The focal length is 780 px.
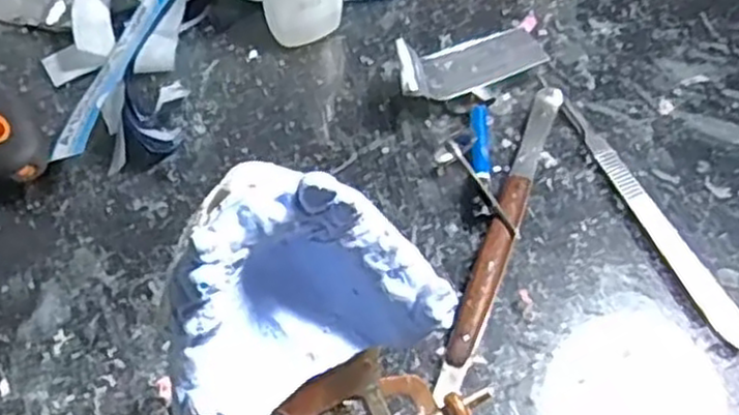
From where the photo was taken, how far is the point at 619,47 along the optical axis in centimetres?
35.4

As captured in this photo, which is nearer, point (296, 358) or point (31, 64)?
point (296, 358)

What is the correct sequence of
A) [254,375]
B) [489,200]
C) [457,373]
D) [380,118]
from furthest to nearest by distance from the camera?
[380,118]
[489,200]
[457,373]
[254,375]

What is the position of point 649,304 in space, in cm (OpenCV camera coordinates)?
(10.4, 3.6, 28.8)

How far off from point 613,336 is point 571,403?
0.030 meters

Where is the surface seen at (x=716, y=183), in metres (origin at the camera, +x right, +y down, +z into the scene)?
(0.142, -0.010, 0.315)

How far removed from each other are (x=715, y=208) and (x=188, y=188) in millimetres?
215

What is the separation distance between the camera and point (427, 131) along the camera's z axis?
1.095 feet

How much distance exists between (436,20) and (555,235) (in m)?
0.123

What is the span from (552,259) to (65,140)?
0.660 feet

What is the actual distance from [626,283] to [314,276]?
153mm

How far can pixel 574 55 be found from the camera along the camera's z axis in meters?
0.353

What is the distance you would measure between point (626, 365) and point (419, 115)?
0.443 feet

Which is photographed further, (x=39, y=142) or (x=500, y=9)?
(x=500, y=9)

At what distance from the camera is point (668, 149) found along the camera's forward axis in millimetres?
327

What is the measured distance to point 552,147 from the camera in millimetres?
326

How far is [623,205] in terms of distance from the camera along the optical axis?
0.310 m

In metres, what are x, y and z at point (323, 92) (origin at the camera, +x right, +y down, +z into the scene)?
(-0.021, -0.051, 0.348)

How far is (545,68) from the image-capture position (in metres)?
0.348

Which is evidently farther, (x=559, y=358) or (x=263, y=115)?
(x=263, y=115)

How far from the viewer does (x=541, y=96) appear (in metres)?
0.338

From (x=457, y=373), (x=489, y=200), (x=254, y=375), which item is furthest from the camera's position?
(x=489, y=200)

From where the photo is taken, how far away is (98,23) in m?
0.363
